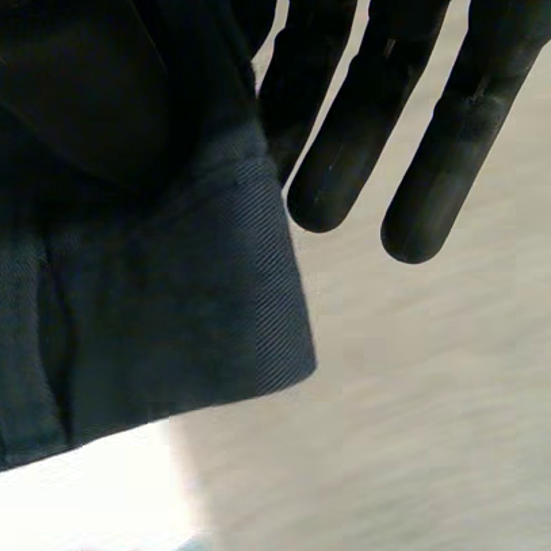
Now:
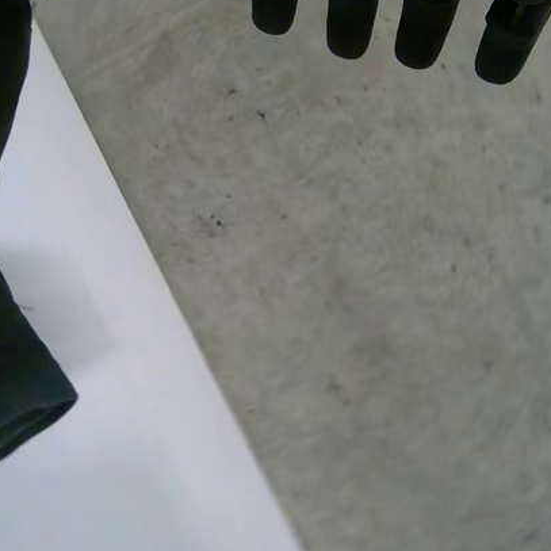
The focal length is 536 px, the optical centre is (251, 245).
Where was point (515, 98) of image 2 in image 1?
[404, 143]
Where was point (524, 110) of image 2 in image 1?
[410, 155]
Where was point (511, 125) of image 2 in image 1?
[396, 166]
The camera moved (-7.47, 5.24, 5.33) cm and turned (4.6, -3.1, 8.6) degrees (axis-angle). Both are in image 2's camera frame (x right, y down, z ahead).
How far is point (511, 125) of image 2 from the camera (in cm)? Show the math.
Match in image 1: (396, 166)
Lens distortion: small
With the camera's turn undone = (396, 166) rotated by (-4.6, 3.1, -8.6) degrees = (415, 186)
Disparity in x = 415 − 511 = -96 px
Pixels from centre = 415 − 251 = 164 px
Depth = (focal length × move right − pixels from centre × move ahead) / disparity = (536 × (-7.47) − 164 × 5.33) / (-96) = (-4003.92 − 874.12) / (-96) = -4878.04 / (-96) = 50.8 cm
